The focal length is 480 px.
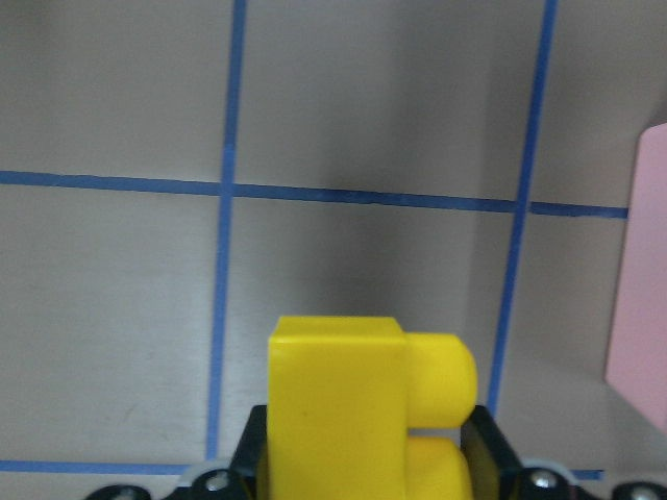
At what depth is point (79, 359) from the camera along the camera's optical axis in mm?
405

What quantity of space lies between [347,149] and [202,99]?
4.76 inches

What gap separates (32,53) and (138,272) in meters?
0.184

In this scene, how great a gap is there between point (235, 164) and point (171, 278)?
10.9 cm

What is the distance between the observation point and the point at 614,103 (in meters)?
0.404

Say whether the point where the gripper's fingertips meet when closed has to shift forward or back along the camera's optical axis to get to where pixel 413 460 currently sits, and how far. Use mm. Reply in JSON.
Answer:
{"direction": "back", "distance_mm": 23}

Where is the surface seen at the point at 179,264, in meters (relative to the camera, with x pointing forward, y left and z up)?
(0.399, 0.129, -0.010)

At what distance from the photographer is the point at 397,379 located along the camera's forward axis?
126mm

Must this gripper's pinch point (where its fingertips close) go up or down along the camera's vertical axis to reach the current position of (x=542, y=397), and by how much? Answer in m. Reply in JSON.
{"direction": "down", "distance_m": 0.075}

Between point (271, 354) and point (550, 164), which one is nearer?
point (271, 354)

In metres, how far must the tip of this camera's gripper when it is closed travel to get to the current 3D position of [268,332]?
0.263

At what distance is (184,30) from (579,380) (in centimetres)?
45.1

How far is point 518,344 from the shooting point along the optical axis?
0.429m

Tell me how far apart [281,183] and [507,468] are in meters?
0.312

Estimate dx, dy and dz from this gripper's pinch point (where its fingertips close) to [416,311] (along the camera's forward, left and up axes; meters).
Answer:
(0.259, -0.057, 0.005)

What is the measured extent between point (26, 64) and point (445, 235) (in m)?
0.357

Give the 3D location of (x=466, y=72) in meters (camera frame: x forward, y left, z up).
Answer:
(0.392, -0.106, 0.146)

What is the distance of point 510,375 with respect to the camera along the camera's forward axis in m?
0.434

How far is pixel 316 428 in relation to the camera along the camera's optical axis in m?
0.126

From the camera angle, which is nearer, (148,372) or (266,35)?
(266,35)

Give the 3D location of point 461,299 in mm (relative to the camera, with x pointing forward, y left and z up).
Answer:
(421, -109, -41)

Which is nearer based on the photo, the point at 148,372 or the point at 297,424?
the point at 297,424

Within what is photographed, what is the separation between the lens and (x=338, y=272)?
1.344 feet

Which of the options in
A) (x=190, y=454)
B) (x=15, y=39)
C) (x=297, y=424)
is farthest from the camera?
(x=190, y=454)

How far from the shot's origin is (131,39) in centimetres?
37.1

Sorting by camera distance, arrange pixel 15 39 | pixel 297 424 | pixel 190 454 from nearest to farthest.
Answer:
pixel 297 424 → pixel 15 39 → pixel 190 454

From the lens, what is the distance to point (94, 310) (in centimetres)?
40.0
